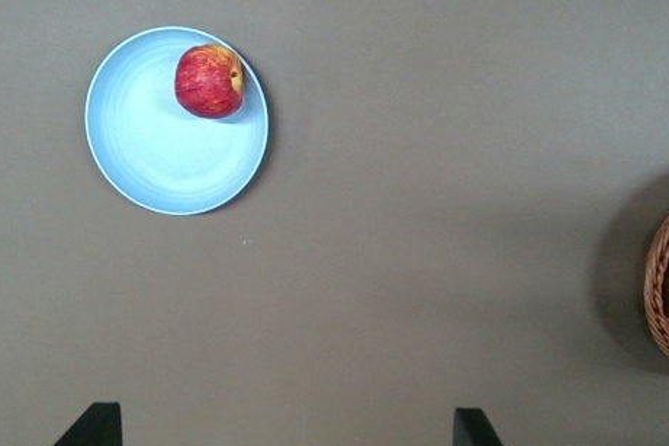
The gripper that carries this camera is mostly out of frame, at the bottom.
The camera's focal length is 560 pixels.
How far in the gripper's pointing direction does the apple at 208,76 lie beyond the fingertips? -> 39.6 cm
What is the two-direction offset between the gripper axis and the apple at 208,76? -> Left by 10.2 cm, up by 17.4 cm
